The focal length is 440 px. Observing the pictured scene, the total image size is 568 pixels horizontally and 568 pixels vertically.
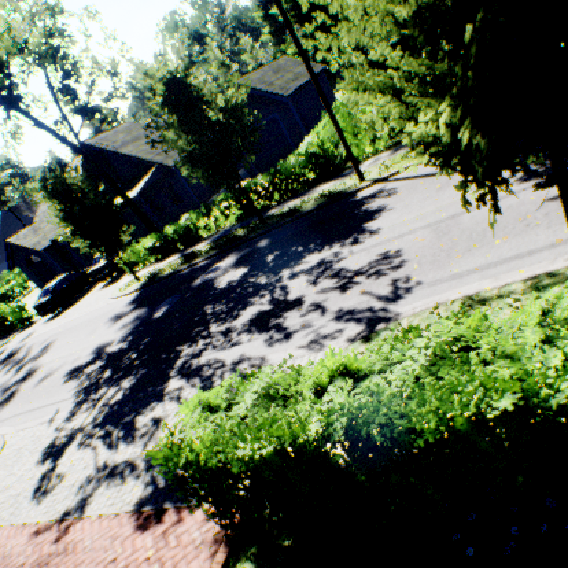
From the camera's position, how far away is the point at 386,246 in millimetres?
10963

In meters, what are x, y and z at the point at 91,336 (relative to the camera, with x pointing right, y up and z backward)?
(-8.21, -2.38, -19.53)

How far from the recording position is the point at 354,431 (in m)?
4.08

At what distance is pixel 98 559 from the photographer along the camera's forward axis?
22.3ft

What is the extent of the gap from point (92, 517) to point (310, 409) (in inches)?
239

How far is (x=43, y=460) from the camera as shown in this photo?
11.2 meters

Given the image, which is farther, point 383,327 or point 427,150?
point 383,327

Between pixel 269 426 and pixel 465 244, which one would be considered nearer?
pixel 269 426

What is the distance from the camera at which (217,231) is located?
23479 millimetres

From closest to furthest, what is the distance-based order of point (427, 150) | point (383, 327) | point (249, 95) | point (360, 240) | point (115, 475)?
point (427, 150), point (383, 327), point (115, 475), point (360, 240), point (249, 95)

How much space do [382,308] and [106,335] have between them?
529 inches

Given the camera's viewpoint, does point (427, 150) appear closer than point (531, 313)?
No

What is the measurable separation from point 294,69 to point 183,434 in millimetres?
34038

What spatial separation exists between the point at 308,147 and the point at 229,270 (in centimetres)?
729

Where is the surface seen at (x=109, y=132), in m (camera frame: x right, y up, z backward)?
(-13.23, 11.40, -36.45)

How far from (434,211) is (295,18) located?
53818 mm

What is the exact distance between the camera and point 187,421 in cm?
548

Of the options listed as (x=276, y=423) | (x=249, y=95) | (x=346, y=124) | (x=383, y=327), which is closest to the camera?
(x=276, y=423)

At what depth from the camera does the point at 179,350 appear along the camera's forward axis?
12.6 m

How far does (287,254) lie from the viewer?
1460 cm

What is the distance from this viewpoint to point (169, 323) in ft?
49.9

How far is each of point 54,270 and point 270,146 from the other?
23.8m

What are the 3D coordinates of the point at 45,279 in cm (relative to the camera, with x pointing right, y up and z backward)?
(-2158, 17, -4248)
